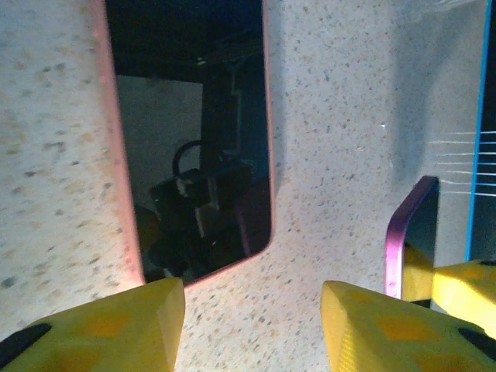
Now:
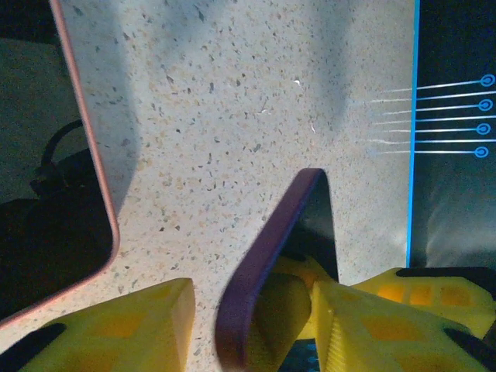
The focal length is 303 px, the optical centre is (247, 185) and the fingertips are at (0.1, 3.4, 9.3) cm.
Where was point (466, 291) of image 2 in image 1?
out of view
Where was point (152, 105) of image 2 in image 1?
[294, 140]
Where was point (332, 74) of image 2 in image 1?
[408, 120]
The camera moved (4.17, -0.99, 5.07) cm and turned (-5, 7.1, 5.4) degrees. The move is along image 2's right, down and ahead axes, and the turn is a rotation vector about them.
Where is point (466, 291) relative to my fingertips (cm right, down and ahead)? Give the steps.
Match in image 1: out of view, so can't triangulate
Depth by eye: about 11.7 cm
Right of the camera: about 8.6 cm
Down from the camera: about 4.2 cm
From the fingertips = (right, down, depth) - fingertips = (8.6, 4.2, 11.7) - (0.1, 3.4, 9.3) = (8.5, 0.8, 2.4) cm
Is that point where the fingertips would close? no
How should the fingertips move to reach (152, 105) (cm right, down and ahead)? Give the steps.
Match in image 1: (294, 140)
Lens distortion: small
With the camera's turn undone = (294, 140) rotated by (5, -7.1, -5.4) degrees = (251, 111)
Parallax in x = 251 - 152 = 99 px
Pixels from centre = 251 - 247 = 4 px
Depth = (focal length * move right - pixels from centre * move ahead) / parallax = (303 * 4.17 - 4 * 5.07) / 99 = (1263.51 - 20.28) / 99 = 1243.23 / 99 = 12.6 cm
Right of the camera = (x - centre x) * depth / focal length = (152 - 247) * 12.6 / 303 = -4.0 cm
Down from the camera = (y - centre y) * depth / focal length = (105 - 185) * 12.6 / 303 = -3.3 cm
From the fingertips = (right, down, depth) - fingertips = (-4.0, -3.3, 12.6) - (0.1, 3.4, 9.3) = (-4.1, -6.7, 3.3) cm
Is that point where the fingertips would close? no
